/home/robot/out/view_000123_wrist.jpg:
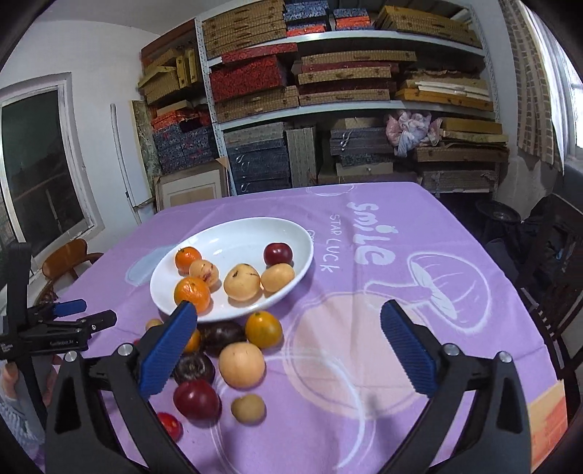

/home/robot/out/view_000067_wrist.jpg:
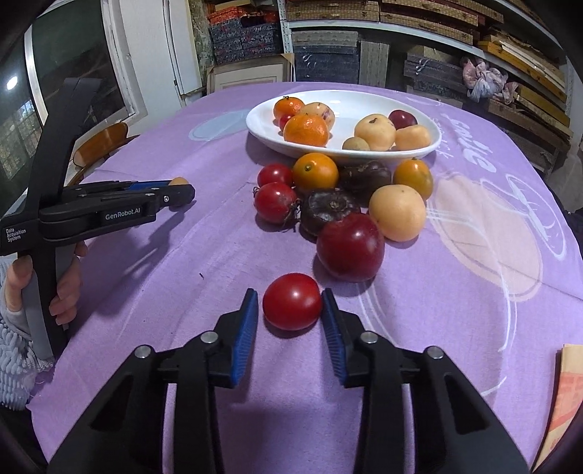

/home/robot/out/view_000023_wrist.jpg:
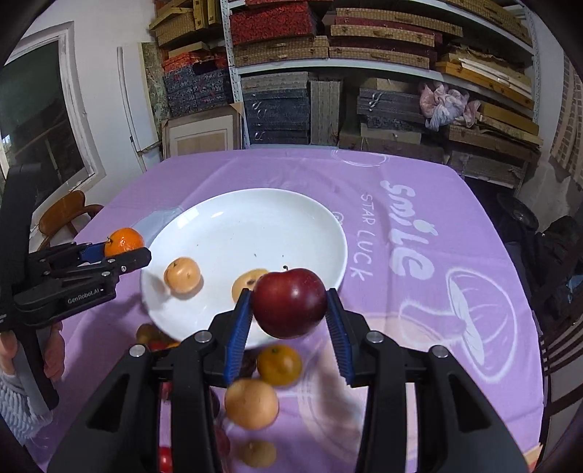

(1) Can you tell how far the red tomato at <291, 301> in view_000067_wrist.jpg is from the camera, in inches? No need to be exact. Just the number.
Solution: 4
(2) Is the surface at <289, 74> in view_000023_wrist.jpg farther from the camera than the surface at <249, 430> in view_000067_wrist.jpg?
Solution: Yes
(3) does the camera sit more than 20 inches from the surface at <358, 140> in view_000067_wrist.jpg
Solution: No
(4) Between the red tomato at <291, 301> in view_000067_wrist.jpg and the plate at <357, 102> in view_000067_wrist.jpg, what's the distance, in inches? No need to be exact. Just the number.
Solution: 14
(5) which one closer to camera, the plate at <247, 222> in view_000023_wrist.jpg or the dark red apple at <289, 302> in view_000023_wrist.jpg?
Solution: dark red apple
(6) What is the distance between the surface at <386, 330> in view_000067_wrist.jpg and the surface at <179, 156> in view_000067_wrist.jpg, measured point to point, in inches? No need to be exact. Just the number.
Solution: 13
